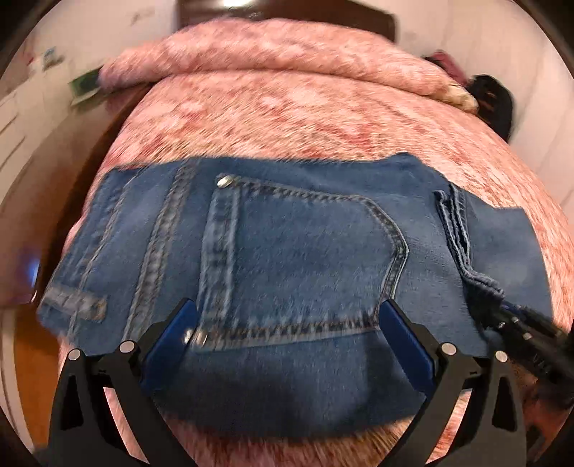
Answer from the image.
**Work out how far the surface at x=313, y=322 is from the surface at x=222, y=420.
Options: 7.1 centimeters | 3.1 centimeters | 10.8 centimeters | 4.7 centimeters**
7.1 centimeters

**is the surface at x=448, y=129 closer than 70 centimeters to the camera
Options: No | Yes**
Yes

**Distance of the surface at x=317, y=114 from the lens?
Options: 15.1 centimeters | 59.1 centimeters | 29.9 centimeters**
29.9 centimeters

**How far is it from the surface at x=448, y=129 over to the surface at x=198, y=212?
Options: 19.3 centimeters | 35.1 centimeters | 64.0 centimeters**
64.0 centimeters

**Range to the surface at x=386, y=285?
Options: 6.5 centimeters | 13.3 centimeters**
13.3 centimeters

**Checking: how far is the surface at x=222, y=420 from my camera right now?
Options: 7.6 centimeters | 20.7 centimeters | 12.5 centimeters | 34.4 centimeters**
7.6 centimeters

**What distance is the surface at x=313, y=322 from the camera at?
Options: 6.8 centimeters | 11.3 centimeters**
11.3 centimeters

